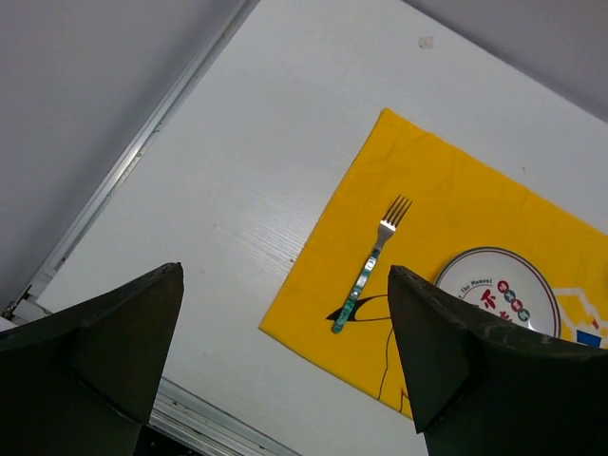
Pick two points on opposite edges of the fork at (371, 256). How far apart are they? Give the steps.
True span: about 21.4 cm
Edges: (332, 326), (404, 198)
Apparent span = sqrt((404 - 332)^2 + (326 - 198)^2) = 147 px
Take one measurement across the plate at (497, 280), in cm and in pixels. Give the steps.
True span: about 17.0 cm
Edges: (452, 260), (558, 308)
Apparent span = sqrt((558 - 452)^2 + (308 - 260)^2) = 116 px
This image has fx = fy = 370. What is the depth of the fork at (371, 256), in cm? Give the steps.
Distance = focal length * true span / apparent span = 370 * 21.4 / 147 = 53.9 cm
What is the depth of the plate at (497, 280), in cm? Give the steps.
Distance = focal length * true span / apparent span = 370 * 17.0 / 116 = 54.2 cm
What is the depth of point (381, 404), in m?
0.48
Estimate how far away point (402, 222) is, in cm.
54.0
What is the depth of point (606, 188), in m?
0.61
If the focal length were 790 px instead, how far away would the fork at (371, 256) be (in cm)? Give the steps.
Distance = focal length * true span / apparent span = 790 * 21.4 / 147 = 115.0 cm
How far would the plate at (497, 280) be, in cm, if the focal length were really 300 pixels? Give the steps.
Distance = focal length * true span / apparent span = 300 * 17.0 / 116 = 44.0 cm
